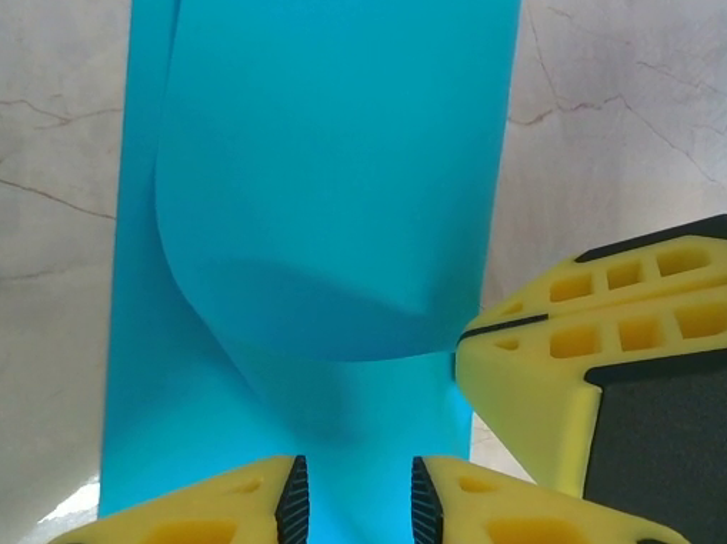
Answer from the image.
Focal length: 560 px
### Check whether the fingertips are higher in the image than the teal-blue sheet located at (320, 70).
No.

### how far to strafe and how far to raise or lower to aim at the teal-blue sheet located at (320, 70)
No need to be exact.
Left by 8 mm, up by 59 mm.

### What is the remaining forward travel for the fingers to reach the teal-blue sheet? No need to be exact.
55 mm.

